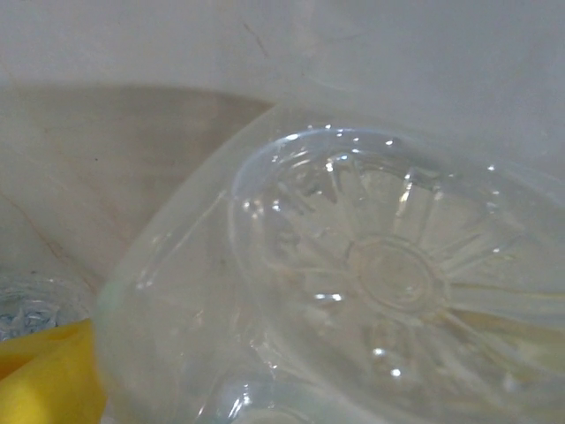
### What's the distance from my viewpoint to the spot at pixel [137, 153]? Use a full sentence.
The scene depth at the spot at pixel [137, 153] is 8.8 cm.

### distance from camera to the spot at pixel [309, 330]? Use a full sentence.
From the viewpoint of this photo, the spot at pixel [309, 330] is 10.0 cm away.

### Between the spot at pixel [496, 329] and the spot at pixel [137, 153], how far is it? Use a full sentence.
A straight line from the spot at pixel [137, 153] to the spot at pixel [496, 329] would be 9.9 cm long.

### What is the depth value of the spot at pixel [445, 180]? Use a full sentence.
The camera's distance to the spot at pixel [445, 180] comes out to 7.2 cm.

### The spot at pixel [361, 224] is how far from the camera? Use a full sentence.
Seen from the camera, the spot at pixel [361, 224] lies at a depth of 8.4 cm.

